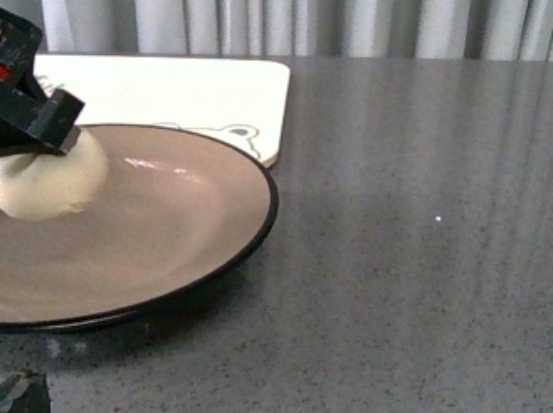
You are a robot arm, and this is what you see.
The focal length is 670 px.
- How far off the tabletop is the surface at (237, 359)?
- Its height is 0.000 m.
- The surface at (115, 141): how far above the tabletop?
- It's 0.045 m up.
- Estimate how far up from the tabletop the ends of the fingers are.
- I'd estimate 0.148 m.
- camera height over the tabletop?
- The camera is at 0.219 m.
